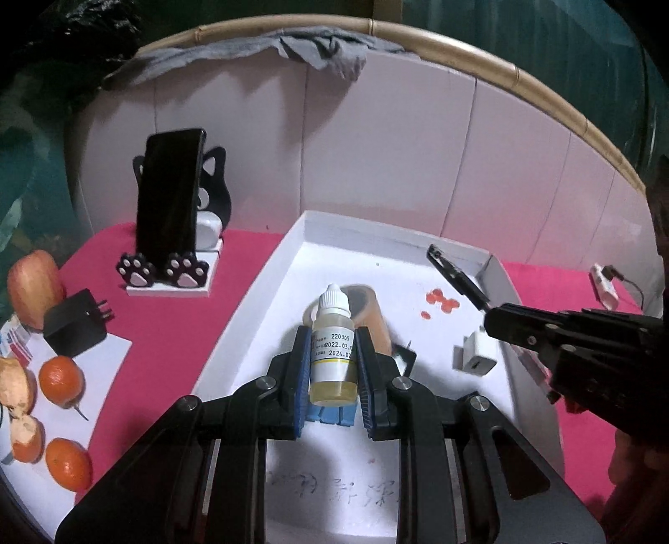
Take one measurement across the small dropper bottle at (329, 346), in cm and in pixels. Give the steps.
Actual size ≈ 1.8 cm
Opposite edges: (311, 346), (353, 346)
Size in pixels = 353 - 311 = 42 px
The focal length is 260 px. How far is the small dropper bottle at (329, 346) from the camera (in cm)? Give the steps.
Depth = focal length × actual size / size in pixels = 260 × 1.8 / 42 = 11.1 cm
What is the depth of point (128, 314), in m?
0.197
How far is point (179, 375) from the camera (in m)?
0.166
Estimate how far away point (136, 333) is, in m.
0.184
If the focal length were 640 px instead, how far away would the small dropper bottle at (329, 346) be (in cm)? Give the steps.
Depth = focal length × actual size / size in pixels = 640 × 1.8 / 42 = 27.4 cm
